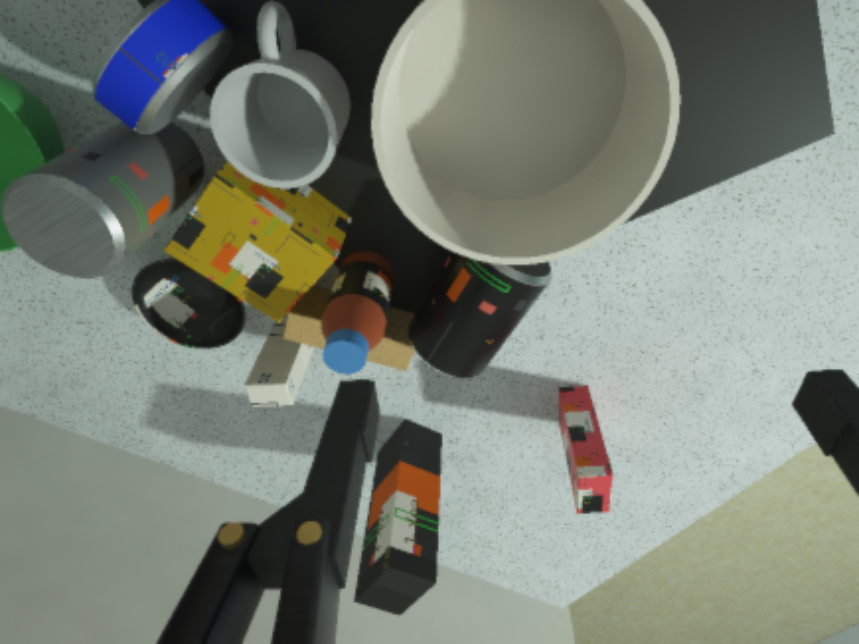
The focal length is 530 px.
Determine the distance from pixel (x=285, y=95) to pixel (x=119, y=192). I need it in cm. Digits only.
12.6
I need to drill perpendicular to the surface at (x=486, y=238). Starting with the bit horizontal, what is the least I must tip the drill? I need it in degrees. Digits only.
1
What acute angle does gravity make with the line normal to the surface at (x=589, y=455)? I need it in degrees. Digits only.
90
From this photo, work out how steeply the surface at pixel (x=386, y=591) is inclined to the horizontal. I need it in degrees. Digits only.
0
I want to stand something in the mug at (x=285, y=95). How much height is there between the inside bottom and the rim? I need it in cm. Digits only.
6.2
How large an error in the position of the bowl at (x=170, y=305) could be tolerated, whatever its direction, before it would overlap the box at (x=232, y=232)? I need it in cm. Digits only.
2.4
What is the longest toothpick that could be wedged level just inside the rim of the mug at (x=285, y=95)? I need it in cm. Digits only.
6.5
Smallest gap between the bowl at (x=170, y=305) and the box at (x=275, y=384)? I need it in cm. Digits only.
2.1
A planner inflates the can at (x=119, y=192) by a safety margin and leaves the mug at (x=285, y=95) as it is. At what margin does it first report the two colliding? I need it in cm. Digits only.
4.9
